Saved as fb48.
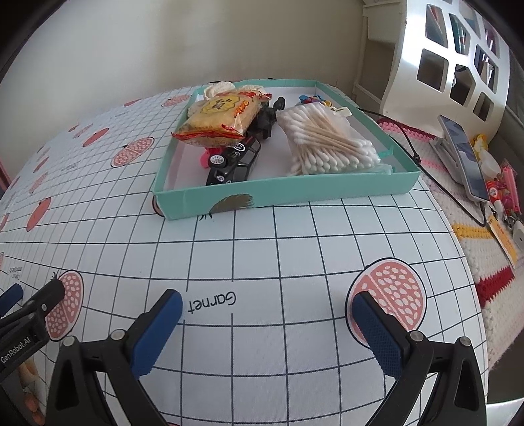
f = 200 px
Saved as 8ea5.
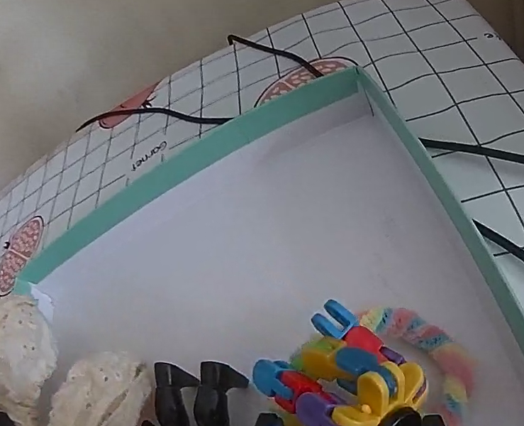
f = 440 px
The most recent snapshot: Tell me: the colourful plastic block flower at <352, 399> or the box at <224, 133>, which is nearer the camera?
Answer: The colourful plastic block flower
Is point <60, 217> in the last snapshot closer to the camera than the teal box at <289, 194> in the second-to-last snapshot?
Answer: Nope
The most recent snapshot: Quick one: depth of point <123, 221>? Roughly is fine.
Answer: 233 mm
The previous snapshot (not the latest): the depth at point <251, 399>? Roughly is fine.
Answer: 71 mm
